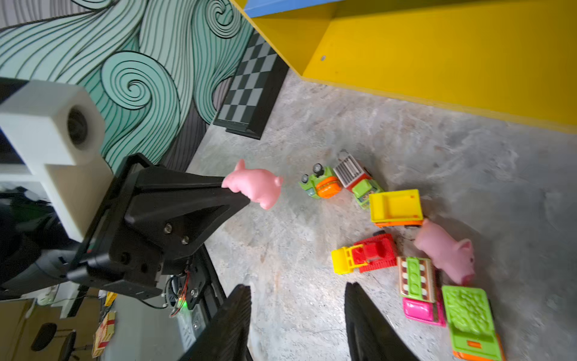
Estimate the distance between the fingertips and the pink pig at (257,183). Answer in metres.
0.080
